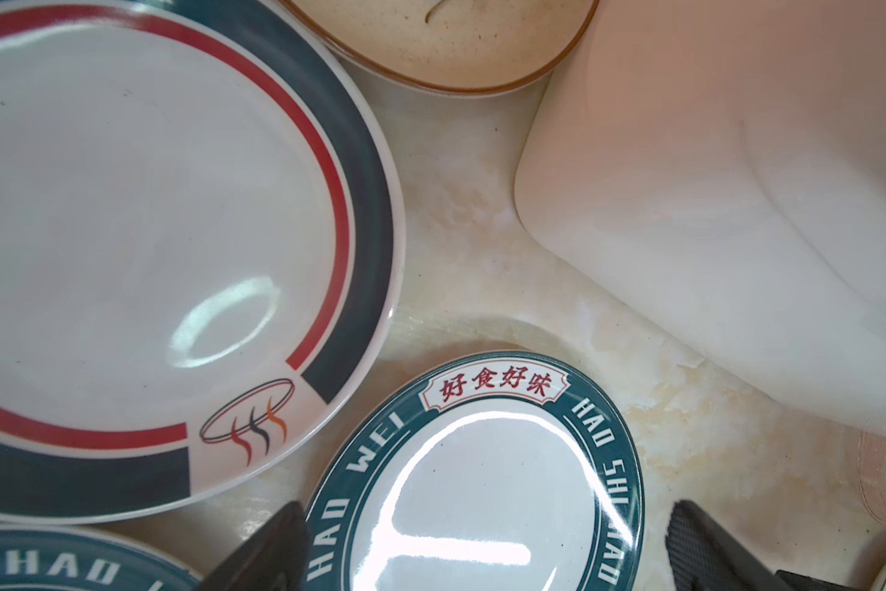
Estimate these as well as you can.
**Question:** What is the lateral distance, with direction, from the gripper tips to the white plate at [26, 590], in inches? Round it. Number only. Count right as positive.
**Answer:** -6

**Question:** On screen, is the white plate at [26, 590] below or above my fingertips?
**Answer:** below

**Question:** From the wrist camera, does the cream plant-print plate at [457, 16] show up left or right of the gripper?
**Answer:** left

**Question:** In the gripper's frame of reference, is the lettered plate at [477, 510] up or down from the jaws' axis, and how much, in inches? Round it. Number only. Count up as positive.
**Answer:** -4

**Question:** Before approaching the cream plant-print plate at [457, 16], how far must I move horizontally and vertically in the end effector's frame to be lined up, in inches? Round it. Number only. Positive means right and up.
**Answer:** (-1, 4)

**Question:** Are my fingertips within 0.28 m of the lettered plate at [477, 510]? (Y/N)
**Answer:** Y

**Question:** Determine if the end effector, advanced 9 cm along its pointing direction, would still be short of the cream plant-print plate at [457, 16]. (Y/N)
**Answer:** Y

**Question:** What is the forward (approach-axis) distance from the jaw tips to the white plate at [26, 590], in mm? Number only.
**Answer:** 14

